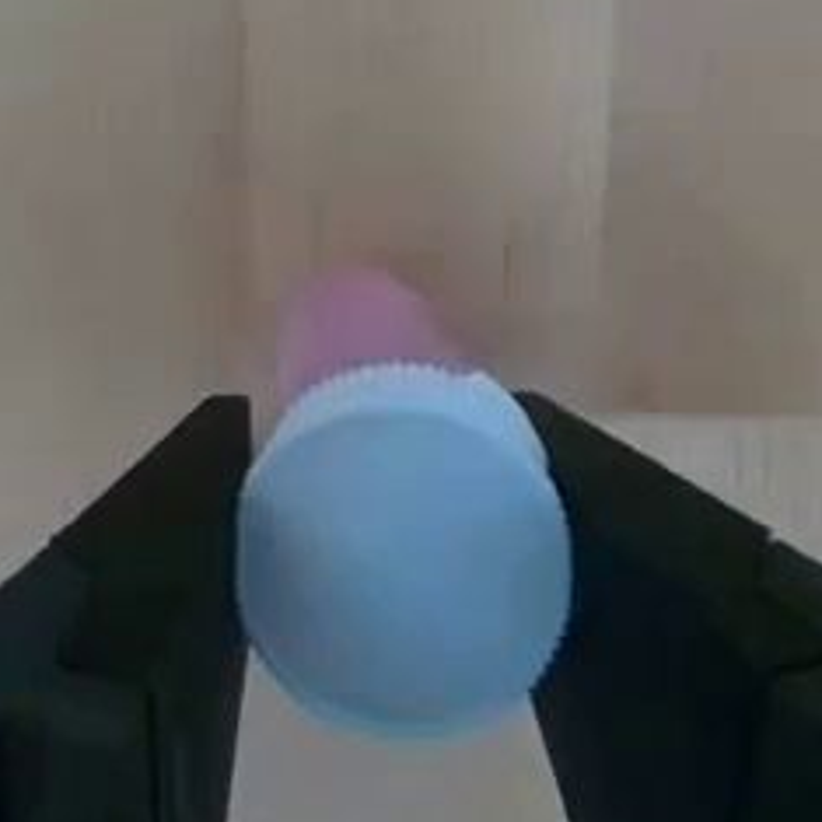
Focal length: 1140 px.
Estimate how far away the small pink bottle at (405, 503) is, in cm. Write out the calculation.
Real size ≈ 2.4 cm
Opposite edges: (239, 503), (561, 503)
Apparent size = 561 - 239 = 322 px
Distance from the camera = focal length × real size / apparent size = 1140 × 2.4 / 322 = 8.5 cm
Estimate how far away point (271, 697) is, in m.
0.17
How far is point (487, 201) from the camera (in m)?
0.15
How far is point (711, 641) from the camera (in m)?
0.07
